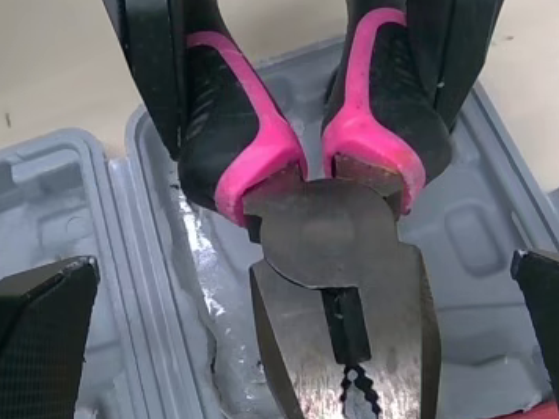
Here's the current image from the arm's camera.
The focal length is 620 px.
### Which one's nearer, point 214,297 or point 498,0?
point 498,0

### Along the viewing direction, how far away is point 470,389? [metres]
around 0.179 meters

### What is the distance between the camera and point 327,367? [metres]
around 0.093 meters

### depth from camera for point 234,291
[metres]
around 0.201 meters

